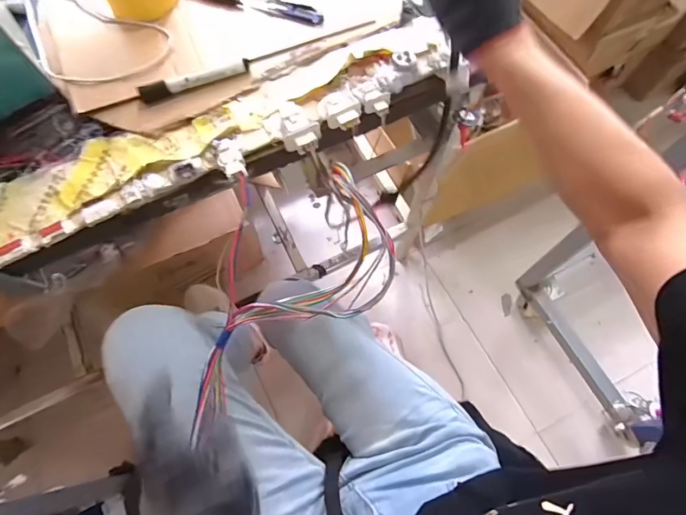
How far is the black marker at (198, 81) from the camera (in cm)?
47.2
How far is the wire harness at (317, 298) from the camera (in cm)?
45.0
